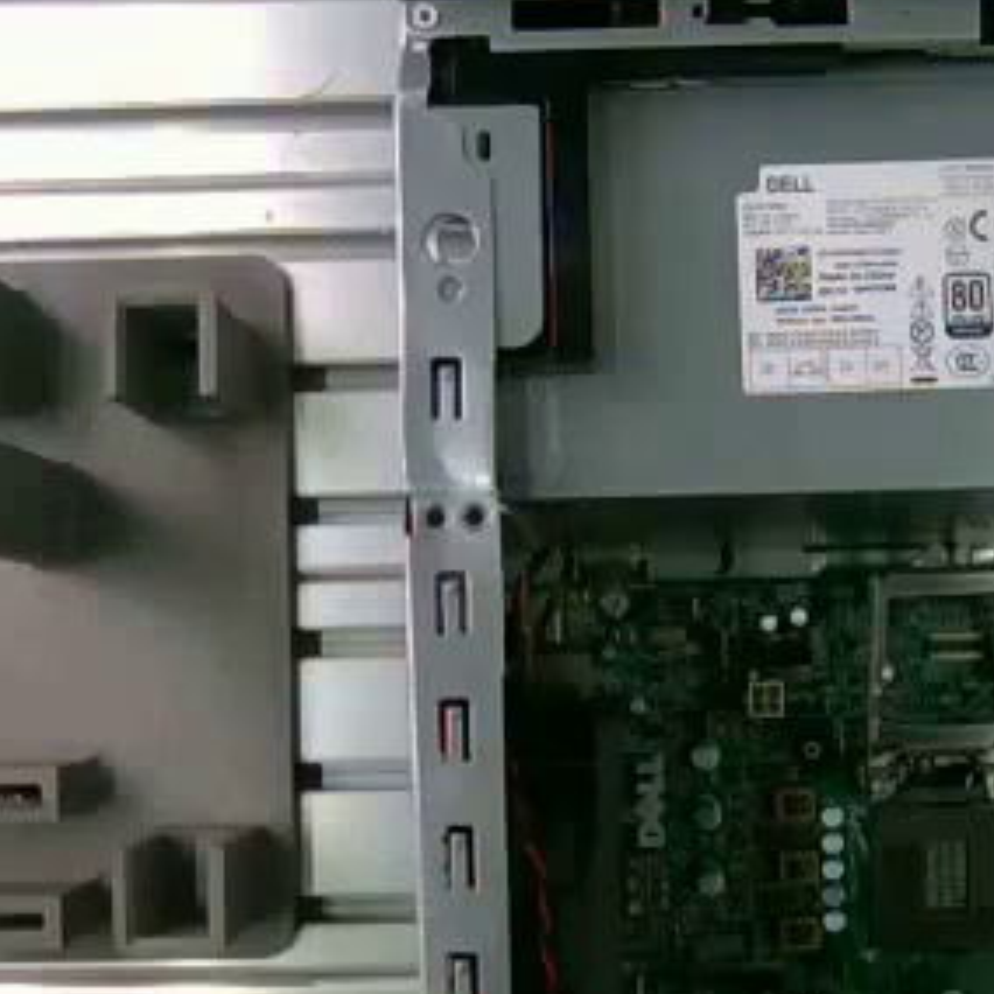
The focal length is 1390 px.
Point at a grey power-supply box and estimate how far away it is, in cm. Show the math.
Pixel: (939, 274)
Endpoints: (865, 66), (874, 493)
Span in the image = sqrt((874 - 865)**2 + (493 - 66)**2) = 427 px
Actual span ~ 8.1 cm
Distance from the camera = focal length * actual span / span in the image = 1390 * 8.1 / 427 = 26.4 cm
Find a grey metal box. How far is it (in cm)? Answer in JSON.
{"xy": [652, 425], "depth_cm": 25.7}
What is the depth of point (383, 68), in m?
0.425
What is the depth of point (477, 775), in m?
0.245
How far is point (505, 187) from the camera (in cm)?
25.1
